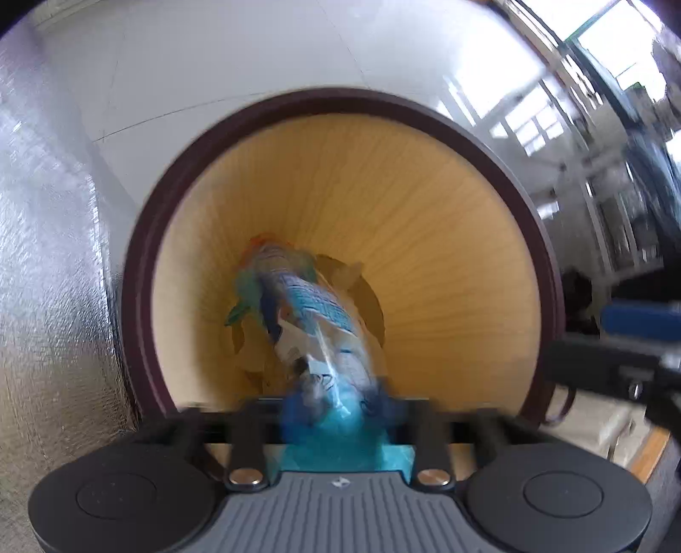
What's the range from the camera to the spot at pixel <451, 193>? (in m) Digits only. 0.210
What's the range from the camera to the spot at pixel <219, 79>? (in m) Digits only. 0.669
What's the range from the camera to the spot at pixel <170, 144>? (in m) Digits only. 0.614
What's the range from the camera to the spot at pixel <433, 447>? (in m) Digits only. 0.070
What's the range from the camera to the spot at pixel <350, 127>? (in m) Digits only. 0.164
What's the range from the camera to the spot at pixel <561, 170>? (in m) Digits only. 1.003
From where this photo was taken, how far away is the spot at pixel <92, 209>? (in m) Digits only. 0.231
